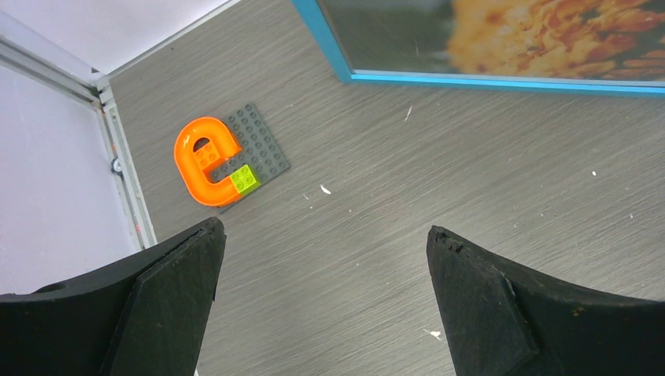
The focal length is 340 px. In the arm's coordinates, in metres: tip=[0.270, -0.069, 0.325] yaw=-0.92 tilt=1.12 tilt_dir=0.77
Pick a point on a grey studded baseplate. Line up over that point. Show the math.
Grey studded baseplate: at (262, 156)
Where the gripper would land: (381, 256)
Offset right in the picture ≈ -0.170 m
Offset up in the picture ≈ 0.147 m
Picture right, in the arm's axes = (cos(yaw), sin(yaw)) = (cos(-0.92), sin(-0.92)) = (0.606, -0.796)
Picture up, in the arm's axes = (-sin(yaw), cos(yaw)) = (0.796, 0.606)
Move = offset right × picture right + offset up × picture up = -0.170 × (0.606, -0.796) + 0.147 × (0.796, 0.606) = (0.014, 0.224) m
Goal = tip + move = (0.270, -0.069) + (0.014, 0.224) = (0.284, 0.155) m
Distance to move = √(0.014² + 0.224²) = 0.224 m
Already lined up (within 0.02 m)? 0.224 ≥ 0.02, so no
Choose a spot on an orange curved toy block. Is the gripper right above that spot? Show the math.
Orange curved toy block: at (197, 162)
Where the gripper would land: (381, 256)
Offset right in the picture ≈ -0.265 m
Offset up in the picture ≈ 0.138 m
Picture right, in the arm's axes = (cos(yaw), sin(yaw)) = (cos(-0.92), sin(-0.92)) = (0.606, -0.796)
Picture up, in the arm's axes = (-sin(yaw), cos(yaw)) = (0.796, 0.606)
Move = offset right × picture right + offset up × picture up = -0.265 × (0.606, -0.796) + 0.138 × (0.796, 0.606) = (-0.051, 0.295) m
Goal = tip + move = (0.270, -0.069) + (-0.051, 0.295) = (0.219, 0.226) m
Distance to move = √((-0.051)² + 0.295²) = 0.299 m
Lined up (within 0.02 m)? 0.299 ≥ 0.02, so no
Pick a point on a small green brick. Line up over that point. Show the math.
Small green brick: at (243, 178)
Where the gripper would land: (381, 256)
Offset right in the picture ≈ -0.190 m
Offset up in the picture ≈ 0.109 m
Picture right, in the arm's axes = (cos(yaw), sin(yaw)) = (cos(-0.92), sin(-0.92)) = (0.606, -0.796)
Picture up, in the arm's axes = (-sin(yaw), cos(yaw)) = (0.796, 0.606)
Move = offset right × picture right + offset up × picture up = -0.190 × (0.606, -0.796) + 0.109 × (0.796, 0.606) = (-0.028, 0.217) m
Goal = tip + move = (0.270, -0.069) + (-0.028, 0.217) = (0.242, 0.148) m
Distance to move = √((-0.028)² + 0.217²) = 0.219 m
Already lined up (within 0.02 m)? 0.219 ≥ 0.02, so no
